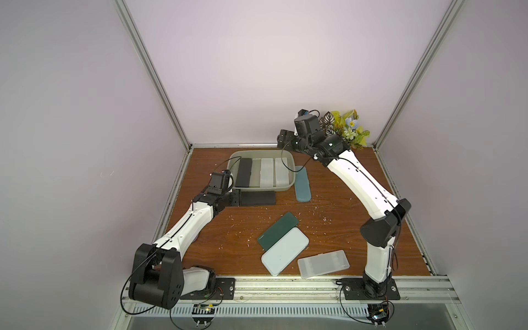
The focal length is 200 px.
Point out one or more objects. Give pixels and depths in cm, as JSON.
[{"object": "dark grey flat pencil case", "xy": [266, 197], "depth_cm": 99.0}, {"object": "dark green pencil case", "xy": [284, 225], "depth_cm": 89.8}, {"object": "teal blue pencil case", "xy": [302, 183], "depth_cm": 104.4}]
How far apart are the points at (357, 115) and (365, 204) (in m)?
0.685
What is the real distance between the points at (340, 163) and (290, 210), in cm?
51.4
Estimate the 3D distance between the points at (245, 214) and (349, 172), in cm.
59.8
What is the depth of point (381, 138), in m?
1.189
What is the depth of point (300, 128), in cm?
57.5
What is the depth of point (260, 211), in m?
0.965
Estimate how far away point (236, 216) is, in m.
0.946
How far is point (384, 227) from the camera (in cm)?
46.2
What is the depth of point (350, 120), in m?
0.951
